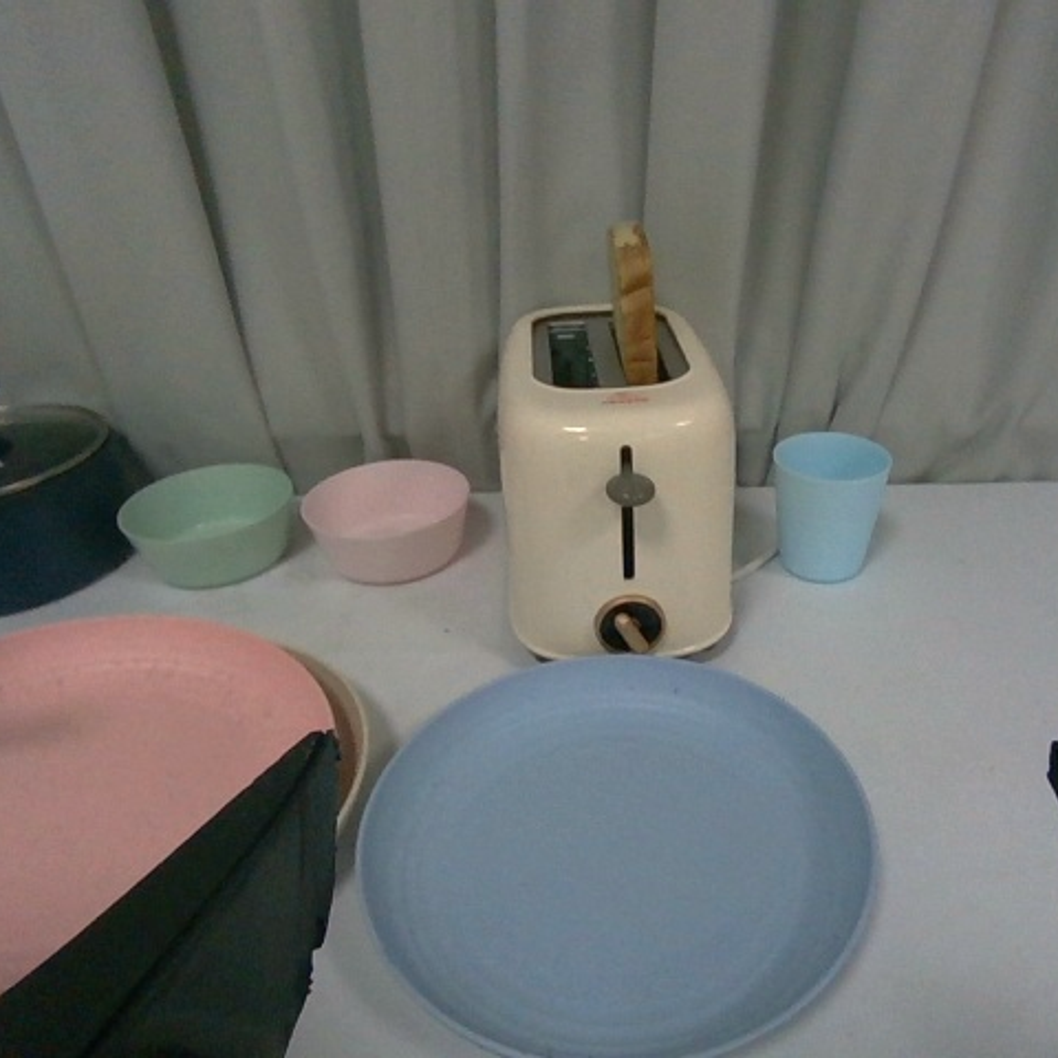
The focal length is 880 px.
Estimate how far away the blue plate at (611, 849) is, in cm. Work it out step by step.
Physical size ≈ 22.2 cm
Edges: (358, 857), (873, 857)
Size in the image = 873 - 358 = 515 px
Depth = focal length × physical size / size in the image = 880 × 22.2 / 515 = 37.9 cm
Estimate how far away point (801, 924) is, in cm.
36.3
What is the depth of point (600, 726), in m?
0.471
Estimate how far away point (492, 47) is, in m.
0.539
